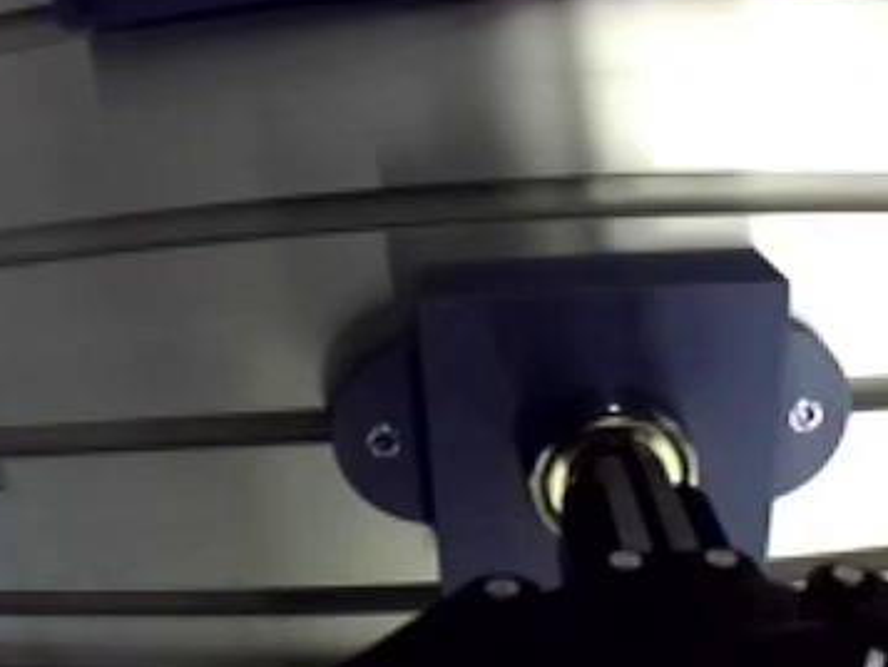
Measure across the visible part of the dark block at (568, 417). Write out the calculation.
Actual size ≈ 11.9 cm
Edges: (331, 435), (849, 396)
Size in pixels = √((849 - 331)² + (435 - 396)²) = 519 px
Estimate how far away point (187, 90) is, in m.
0.189
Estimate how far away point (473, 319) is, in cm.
18.5
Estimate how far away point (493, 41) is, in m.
0.185
